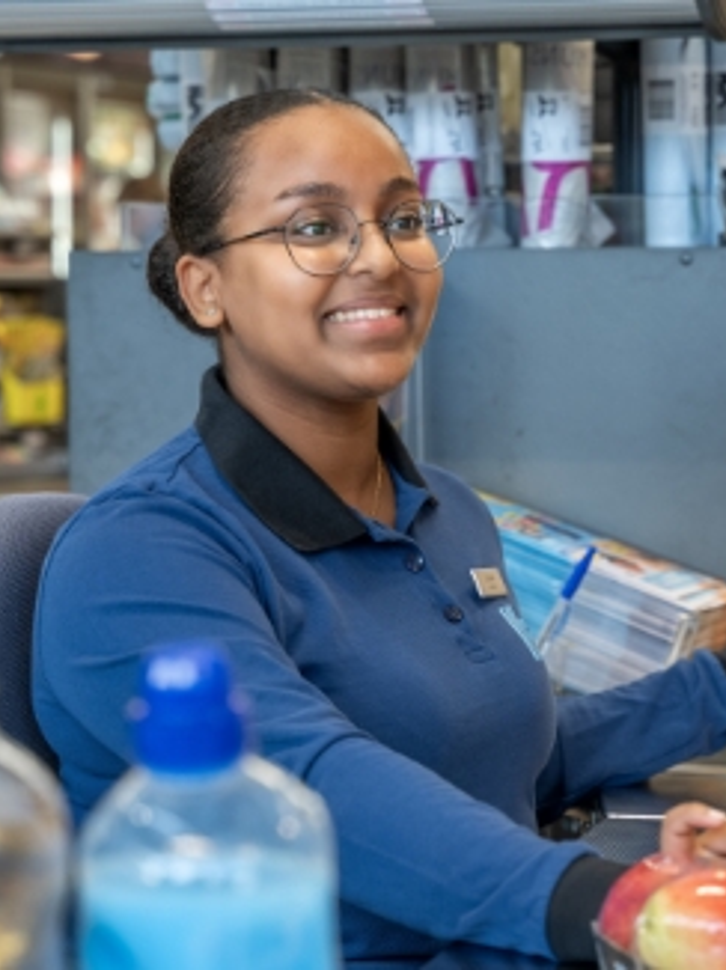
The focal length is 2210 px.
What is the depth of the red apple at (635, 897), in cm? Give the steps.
Opposite edges: (665, 857), (606, 941)
Actual size ≈ 7.0 cm
Size in the image = √((665 − 606)² + (941 − 857)²) = 103 px
Depth = focal length × actual size ÷ size in the image = 2210 × 7.0 ÷ 103 = 150.2 cm
